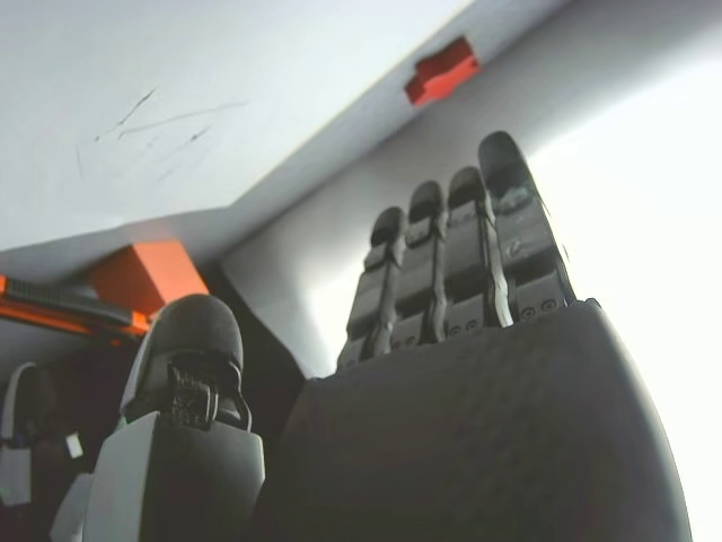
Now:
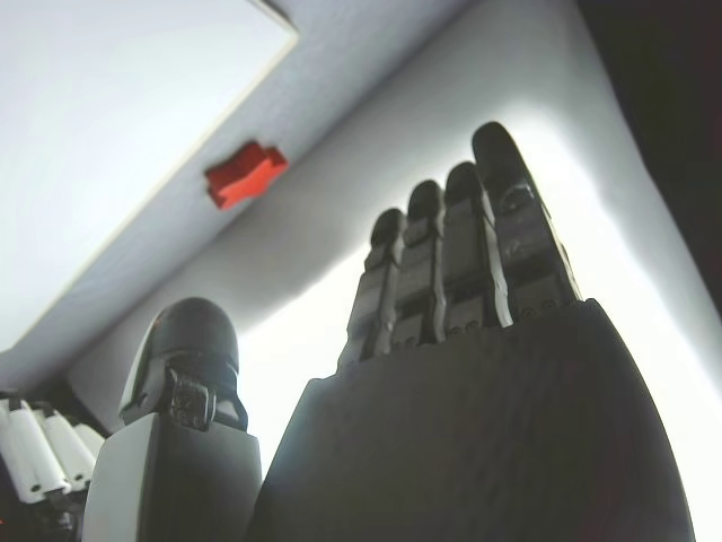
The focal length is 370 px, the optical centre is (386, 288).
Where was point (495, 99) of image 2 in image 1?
[698, 18]
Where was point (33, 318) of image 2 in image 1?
[251, 183]
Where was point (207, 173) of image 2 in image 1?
[418, 64]
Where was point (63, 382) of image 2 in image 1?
[218, 268]
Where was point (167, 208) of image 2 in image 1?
[377, 95]
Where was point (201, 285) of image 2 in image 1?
[354, 192]
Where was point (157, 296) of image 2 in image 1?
[313, 199]
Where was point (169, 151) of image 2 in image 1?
[423, 25]
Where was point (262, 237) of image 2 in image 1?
[420, 150]
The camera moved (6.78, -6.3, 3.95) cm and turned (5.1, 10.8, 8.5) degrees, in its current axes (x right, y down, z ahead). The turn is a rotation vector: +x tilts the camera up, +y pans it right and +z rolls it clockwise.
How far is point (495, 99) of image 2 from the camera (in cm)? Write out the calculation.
In image 1: (698, 18)
Lens distortion: too large to triangulate
Depth: about 30.4 cm
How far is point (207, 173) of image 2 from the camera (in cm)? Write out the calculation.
In image 1: (418, 64)
Lens distortion: small
With the camera's turn undone = (418, 64) rotated by (-5.1, -10.8, -8.5) degrees = (318, 108)
Disparity in x = 318 - 207 = 111 px
Pixels from centre = 318 - 386 = -68 px
Depth = (focal length * move right - pixels from centre * move ahead) / disparity = (370 * 6.78 - (-68) * 3.95) / 111 = (2508.6 - (-268.6)) / 111 = 2777.2 / 111 = 25.0 cm
